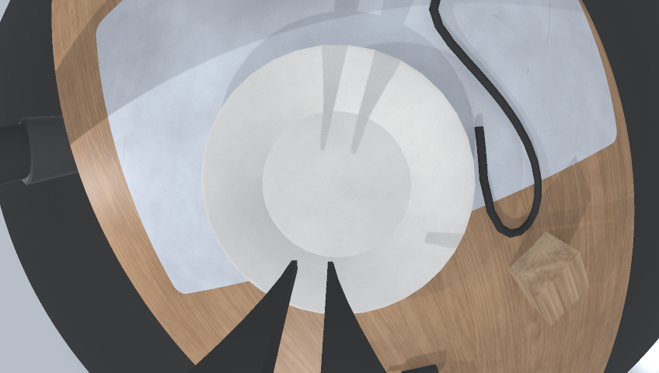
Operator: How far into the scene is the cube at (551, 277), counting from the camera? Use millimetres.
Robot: 124 mm
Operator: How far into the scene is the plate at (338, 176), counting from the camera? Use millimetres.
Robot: 158 mm
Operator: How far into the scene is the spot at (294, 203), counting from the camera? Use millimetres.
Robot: 164 mm
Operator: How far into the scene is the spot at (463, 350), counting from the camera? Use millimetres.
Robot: 184 mm
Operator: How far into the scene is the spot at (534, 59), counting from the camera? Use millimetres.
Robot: 132 mm
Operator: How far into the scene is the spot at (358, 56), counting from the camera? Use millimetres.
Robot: 129 mm
